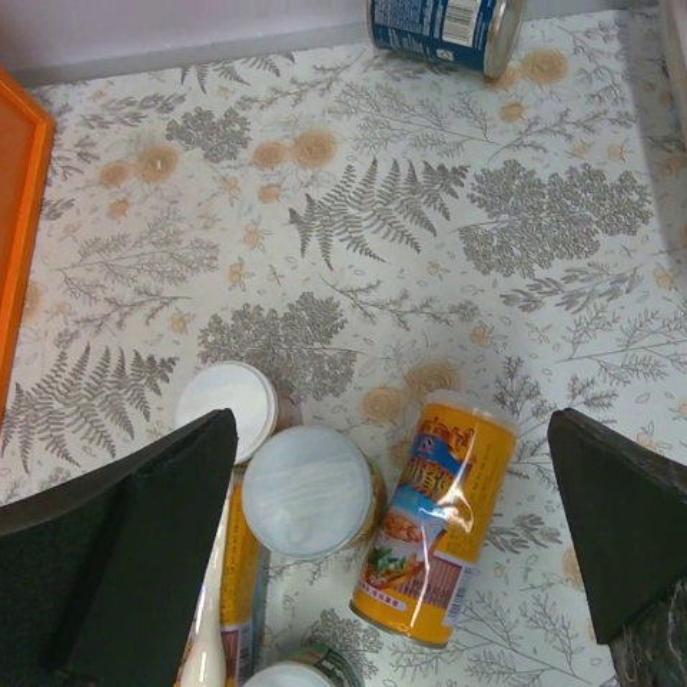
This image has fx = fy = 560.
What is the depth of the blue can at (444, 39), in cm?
47.0
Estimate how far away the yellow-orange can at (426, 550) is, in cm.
32.2
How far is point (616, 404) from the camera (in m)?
0.399
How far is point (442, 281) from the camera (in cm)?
44.2
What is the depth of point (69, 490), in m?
0.091
